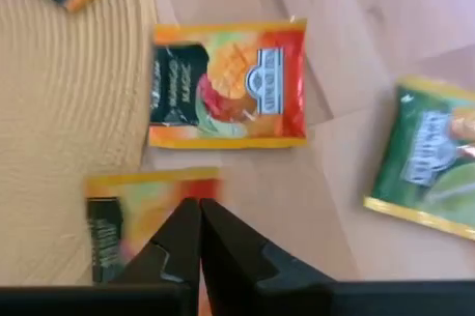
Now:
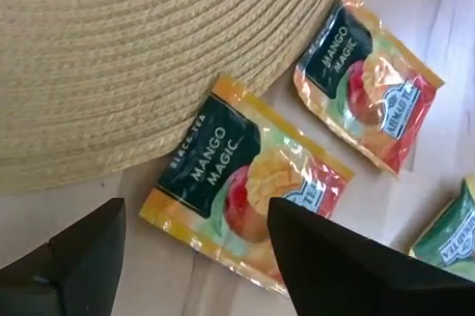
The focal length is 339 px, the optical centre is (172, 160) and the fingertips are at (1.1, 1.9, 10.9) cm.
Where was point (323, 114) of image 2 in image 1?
[197, 143]
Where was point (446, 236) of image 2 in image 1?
[405, 159]
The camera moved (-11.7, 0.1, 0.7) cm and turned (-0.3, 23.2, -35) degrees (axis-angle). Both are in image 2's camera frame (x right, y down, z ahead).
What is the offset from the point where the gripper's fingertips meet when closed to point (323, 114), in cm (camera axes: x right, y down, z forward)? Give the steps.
Same point in image 1: (197, 143)
Lens distortion: small
Corrected for the turn = (197, 143) rotated by (0.3, -23.2, 35) degrees = (71, 116)
Parallax in x = 71 − 323 = -252 px
Pixels from centre = 71 − 172 = -101 px
Depth = (focal length × move right − pixels from centre × move ahead) ÷ parallax = (339 × (-11.7) − (-101) × 0.7) ÷ (-252) = (-3966.3 − (-70.7)) ÷ (-252) = -3895.6 ÷ (-252) = 15.5 cm
Right of the camera = (x − centre x) × depth ÷ focal length = (323 − 172) × 15.5 ÷ 339 = 6.9 cm
Down from the camera = (y − centre y) × depth ÷ focal length = (114 − 160) × 15.5 ÷ 339 = -2.1 cm
From the fingertips = (right, down, depth) − fingertips = (6.9, -2.1, 15.5) − (1.1, 1.9, 10.9) = (5.8, -4.0, 4.6) cm
Between the fingers? no
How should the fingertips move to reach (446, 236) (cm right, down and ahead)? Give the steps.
Same point in image 1: (405, 159)
Lens distortion: small
Corrected for the turn = (405, 159) rotated by (0.3, -23.2, 35) degrees = (214, 234)
Parallax in x = 214 − 446 = -232 px
Pixels from centre = 214 − 172 = 42 px
Depth = (focal length × move right − pixels from centre × move ahead) ÷ parallax = (339 × (-11.7) − 42 × 0.7) ÷ (-232) = (-3966.3 − 29.4) ÷ (-232) = -3995.7 ÷ (-232) = 17.2 cm
Right of the camera ≈ 14.1 cm
Down from the camera ≈ 3.9 cm
From the fingertips = (right, down, depth) − fingertips = (14.1, 3.9, 17.2) − (1.1, 1.9, 10.9) = (13.0, 2.0, 6.3) cm
Between the fingers? no
